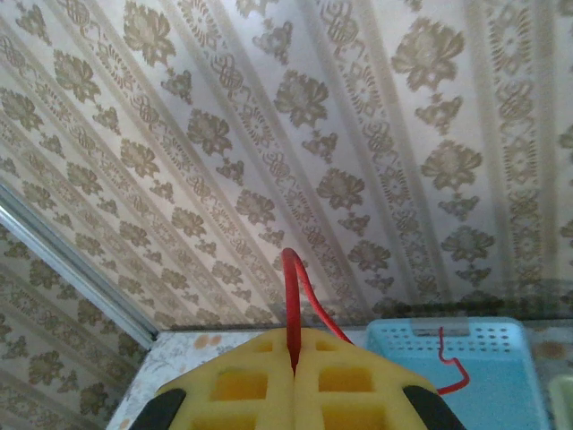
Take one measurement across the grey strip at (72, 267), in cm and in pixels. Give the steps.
True span ≈ 5.4 cm
Edge pixels: (64, 277), (81, 258)
Span in the image = √((81 − 64)² + (277 − 258)²) = 25 px
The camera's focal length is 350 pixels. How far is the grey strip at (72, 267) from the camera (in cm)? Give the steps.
Distance from the camera = focal length × true span ÷ span in the image = 350 × 5.4 ÷ 25 = 75.6 cm
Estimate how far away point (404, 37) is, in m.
0.340
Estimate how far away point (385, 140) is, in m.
0.416
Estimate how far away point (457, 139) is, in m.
0.393
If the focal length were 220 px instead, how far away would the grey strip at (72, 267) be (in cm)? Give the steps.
Distance from the camera = focal length × true span ÷ span in the image = 220 × 5.4 ÷ 25 = 47.5 cm
